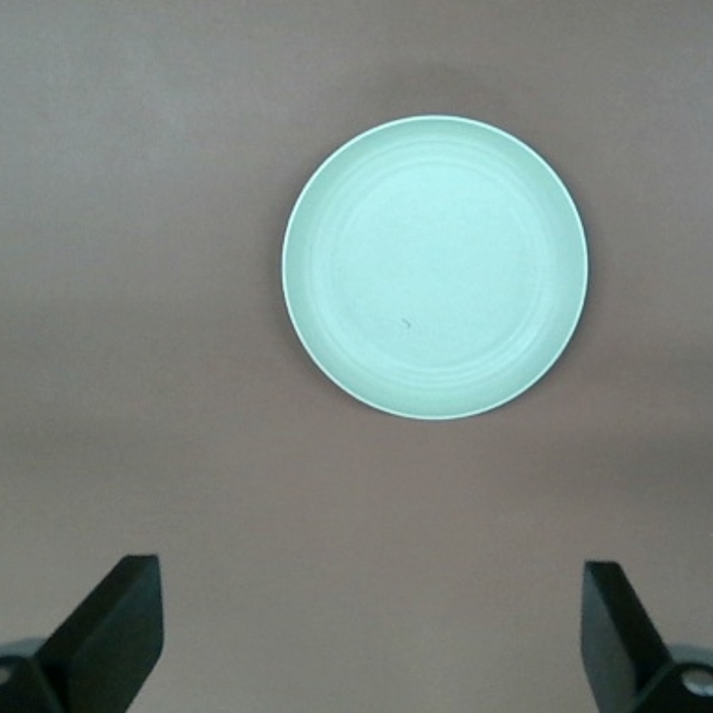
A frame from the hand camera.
### Where is the green plate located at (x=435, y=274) left-right relative to the gripper fingers, and how far?
(A) left 2.1 cm
(B) right 2.1 cm
(B) right 2.1 cm

### Robot, how far forward along the tool axis is the green plate from your fingertips?
(A) 83.2 cm
(B) 39.4 cm
(C) 18.7 cm
(D) 8.9 cm
(B) 39.4 cm

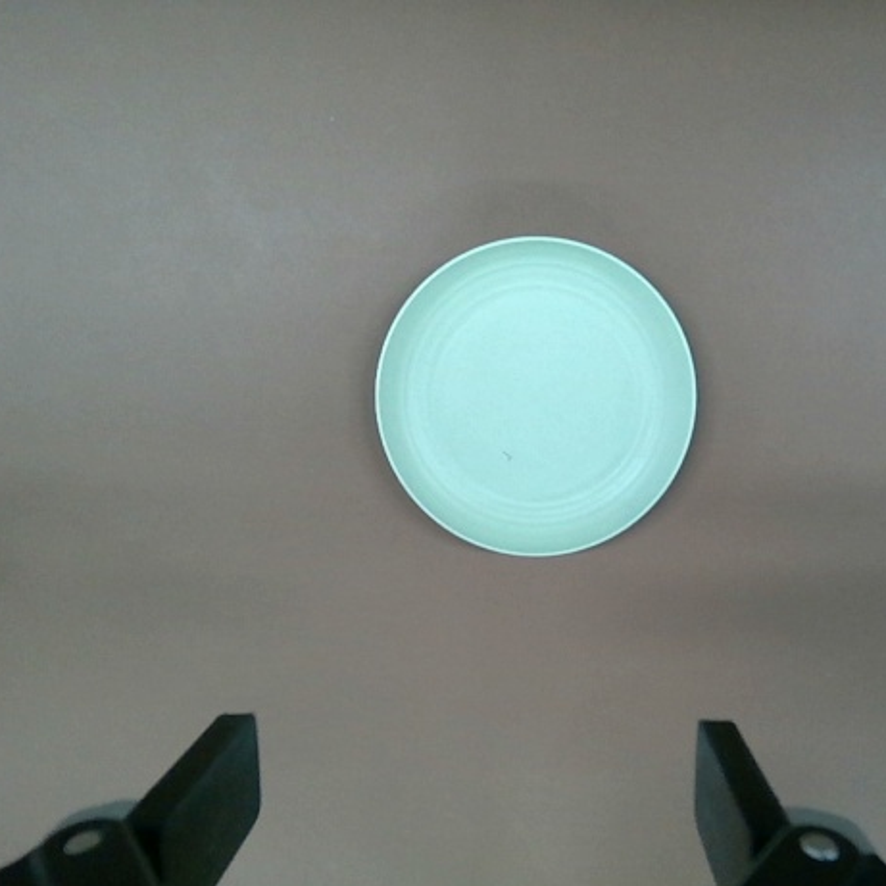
### Where is the green plate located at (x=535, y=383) left-right relative to the gripper fingers, and how far? [cm]
Right 1.6 cm.

### Robot, how far forward along the tool axis is the green plate from your fingertips?
(A) 17.2 cm
(B) 25.9 cm
(C) 11.4 cm
(D) 39.0 cm
(D) 39.0 cm

